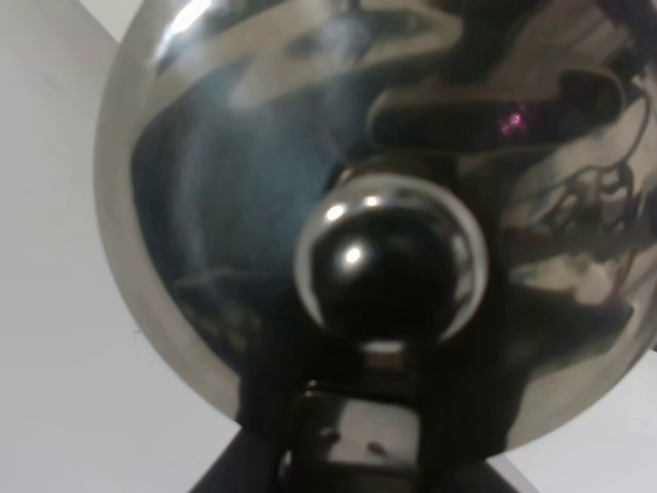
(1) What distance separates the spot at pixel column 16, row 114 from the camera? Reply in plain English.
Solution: The spot at pixel column 16, row 114 is at a depth of 38.1 cm.
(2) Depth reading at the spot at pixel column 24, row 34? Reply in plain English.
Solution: In camera coordinates, the spot at pixel column 24, row 34 has a depth of 38.5 cm.
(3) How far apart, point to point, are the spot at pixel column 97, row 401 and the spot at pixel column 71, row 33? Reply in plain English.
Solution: Measured in 3D, the distance from the spot at pixel column 97, row 401 to the spot at pixel column 71, row 33 is 23.2 cm.
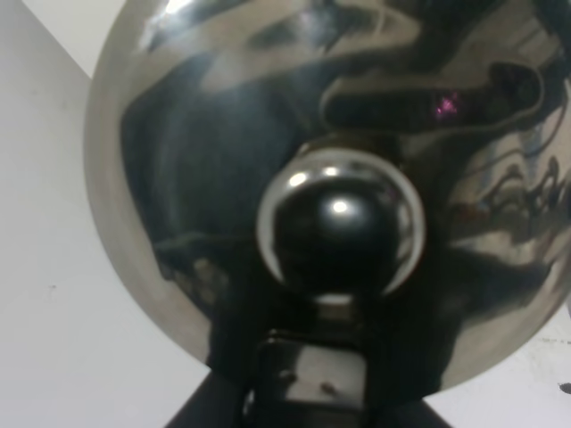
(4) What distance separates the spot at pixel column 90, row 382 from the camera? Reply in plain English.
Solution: The spot at pixel column 90, row 382 is at a depth of 40.6 cm.
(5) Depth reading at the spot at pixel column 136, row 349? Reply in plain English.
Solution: In camera coordinates, the spot at pixel column 136, row 349 has a depth of 42.7 cm.
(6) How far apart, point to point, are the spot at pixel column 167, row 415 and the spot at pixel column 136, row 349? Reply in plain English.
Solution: Measured in 3D, the distance from the spot at pixel column 167, row 415 to the spot at pixel column 136, row 349 is 6.0 cm.
